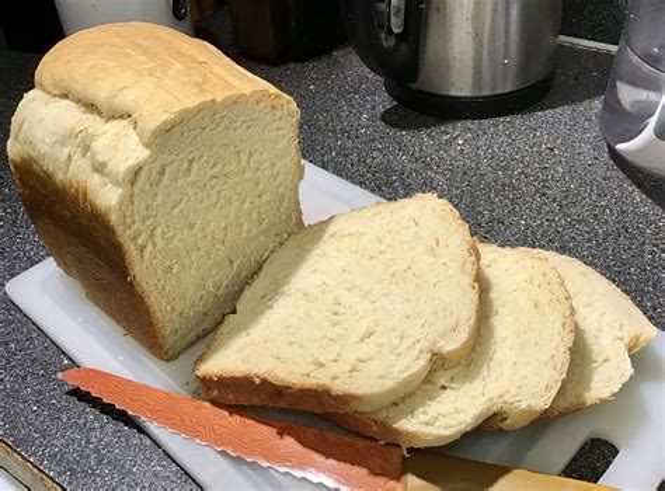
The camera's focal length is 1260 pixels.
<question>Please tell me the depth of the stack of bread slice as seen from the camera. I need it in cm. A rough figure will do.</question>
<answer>63 cm.</answer>
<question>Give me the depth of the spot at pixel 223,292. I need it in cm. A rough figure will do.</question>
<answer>Somewhere near 70 cm.</answer>
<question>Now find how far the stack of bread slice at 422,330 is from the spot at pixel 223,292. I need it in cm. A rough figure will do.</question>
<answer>Somewhere around 13 cm.</answer>
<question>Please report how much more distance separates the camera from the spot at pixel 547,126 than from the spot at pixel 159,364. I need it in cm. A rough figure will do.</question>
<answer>18 cm, approximately.</answer>
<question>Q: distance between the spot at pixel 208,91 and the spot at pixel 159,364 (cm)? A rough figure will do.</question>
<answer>Approximately 15 cm.</answer>
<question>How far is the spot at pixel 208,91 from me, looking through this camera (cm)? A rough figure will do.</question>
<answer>64 cm from the camera.</answer>
